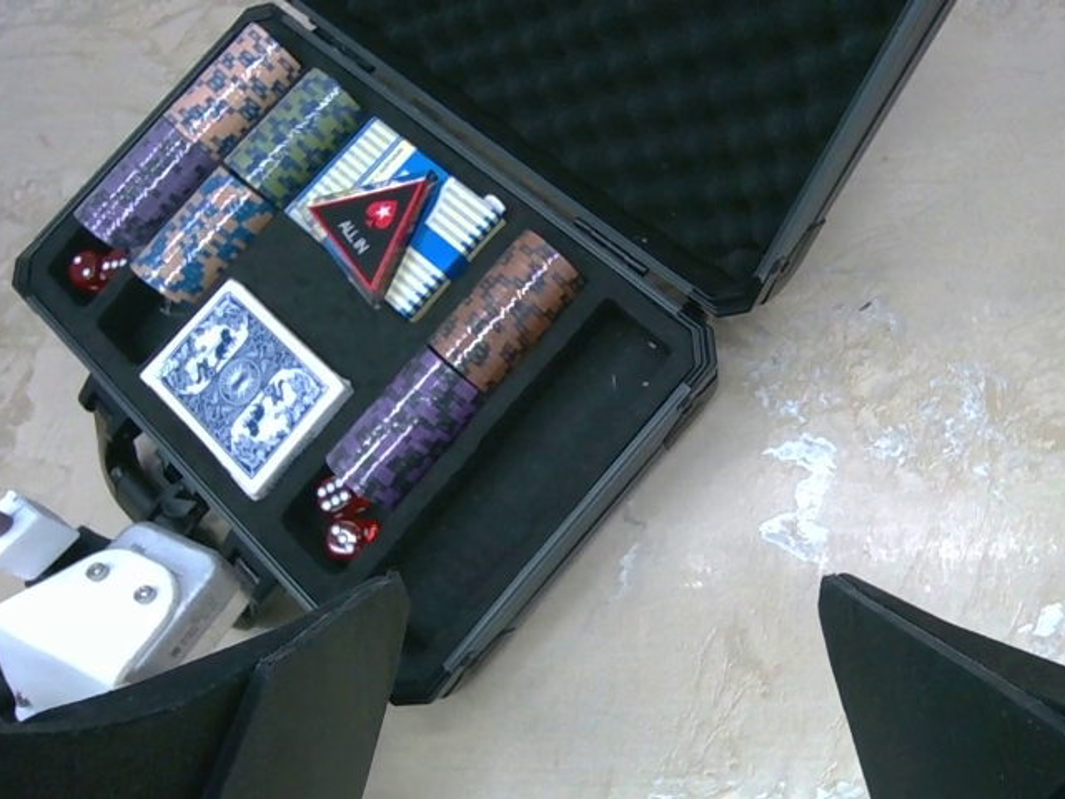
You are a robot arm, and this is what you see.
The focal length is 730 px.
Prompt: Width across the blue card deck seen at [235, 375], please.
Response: 0.065m

